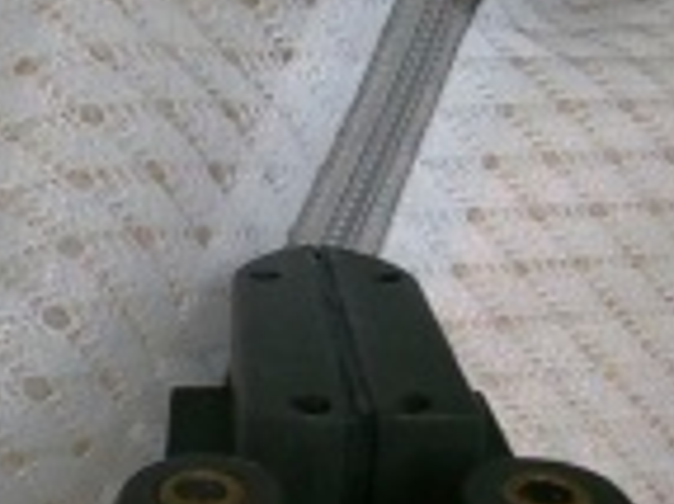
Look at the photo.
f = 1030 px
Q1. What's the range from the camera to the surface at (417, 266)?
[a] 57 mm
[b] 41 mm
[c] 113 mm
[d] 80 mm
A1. c

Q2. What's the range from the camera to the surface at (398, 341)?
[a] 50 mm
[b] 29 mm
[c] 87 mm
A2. c

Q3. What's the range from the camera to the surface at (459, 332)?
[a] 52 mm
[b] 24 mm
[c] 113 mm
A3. c

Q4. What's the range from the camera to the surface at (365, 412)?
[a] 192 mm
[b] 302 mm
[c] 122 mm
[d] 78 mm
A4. d

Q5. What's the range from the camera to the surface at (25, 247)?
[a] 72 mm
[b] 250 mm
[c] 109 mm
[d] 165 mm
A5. c

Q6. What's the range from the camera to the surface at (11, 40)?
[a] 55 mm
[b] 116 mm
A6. b

